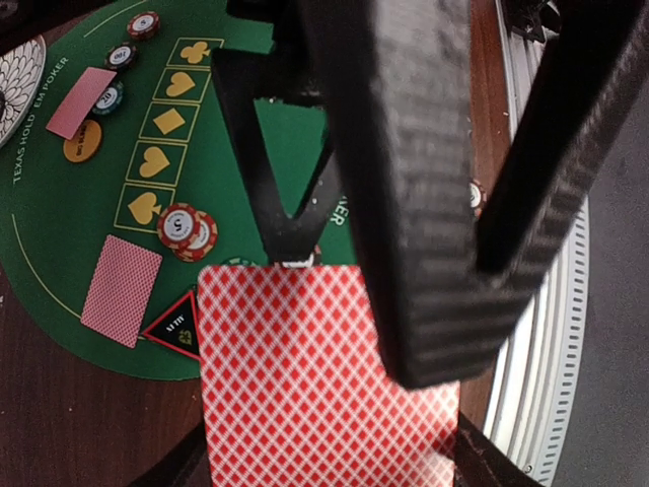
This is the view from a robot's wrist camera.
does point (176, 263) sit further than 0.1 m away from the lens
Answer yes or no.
Yes.
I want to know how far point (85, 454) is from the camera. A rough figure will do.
0.24 m.
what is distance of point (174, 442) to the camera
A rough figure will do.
0.25 m.
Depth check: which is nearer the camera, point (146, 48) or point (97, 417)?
Point (97, 417).
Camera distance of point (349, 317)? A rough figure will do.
0.08 m.
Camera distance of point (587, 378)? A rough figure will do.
0.32 m.
